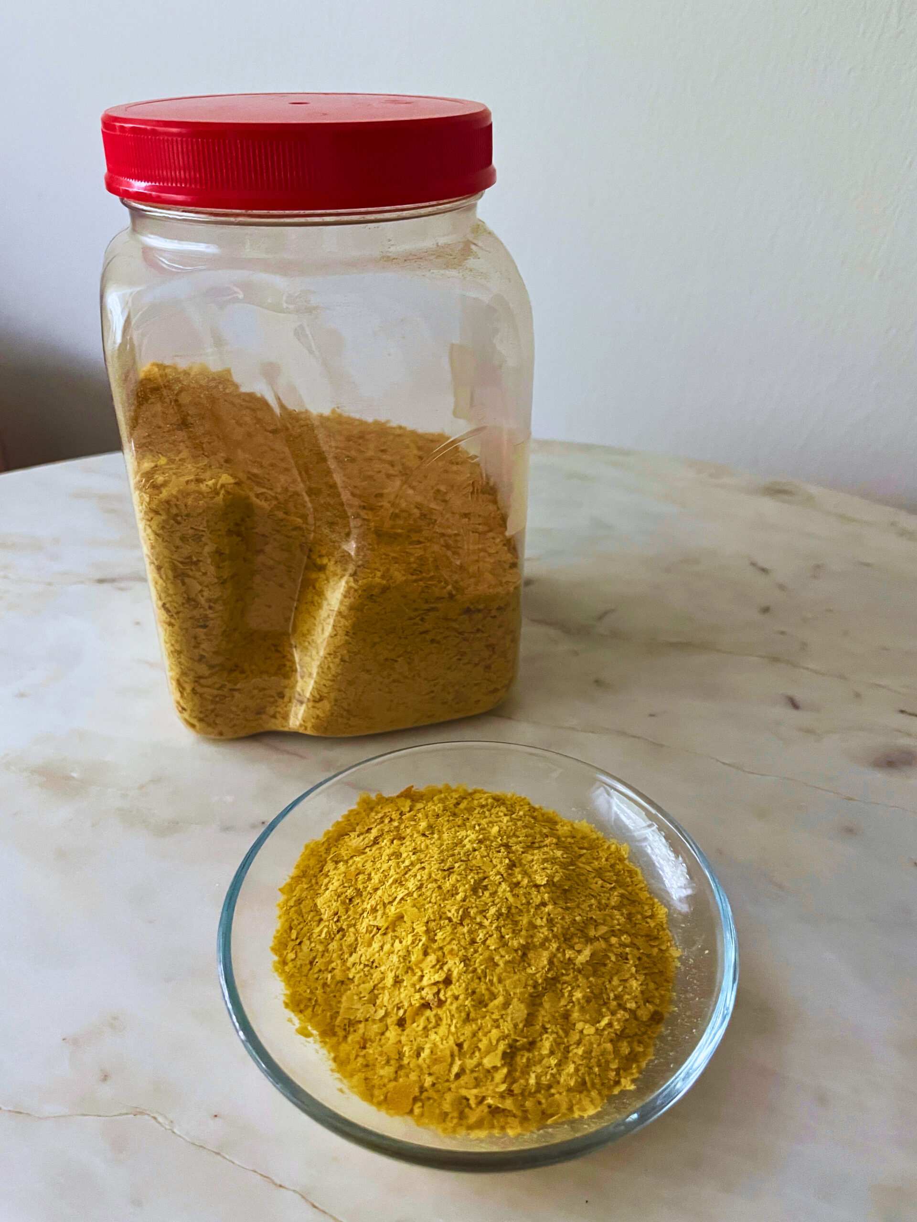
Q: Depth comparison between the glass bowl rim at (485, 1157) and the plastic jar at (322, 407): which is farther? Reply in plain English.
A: In terms of distance to the camera, between the glass bowl rim at (485, 1157) and the plastic jar at (322, 407) the larger belongs to the plastic jar.
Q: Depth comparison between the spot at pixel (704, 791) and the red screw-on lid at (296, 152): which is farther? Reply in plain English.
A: In terms of distance to the camera, between the spot at pixel (704, 791) and the red screw-on lid at (296, 152) the larger belongs to the spot at pixel (704, 791).
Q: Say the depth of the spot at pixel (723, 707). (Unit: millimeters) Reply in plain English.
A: Seen from the camera, the spot at pixel (723, 707) lies at a depth of 497 millimeters.
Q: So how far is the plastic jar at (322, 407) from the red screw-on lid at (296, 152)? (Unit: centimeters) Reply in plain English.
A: The 3D distance between the plastic jar at (322, 407) and the red screw-on lid at (296, 152) comes to 8.4 centimeters.
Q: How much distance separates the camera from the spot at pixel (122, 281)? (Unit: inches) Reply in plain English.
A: The depth of the spot at pixel (122, 281) is 16.7 inches.
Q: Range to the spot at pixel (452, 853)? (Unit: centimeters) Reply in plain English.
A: From where the picture was taken, the spot at pixel (452, 853) is about 40.0 centimeters away.
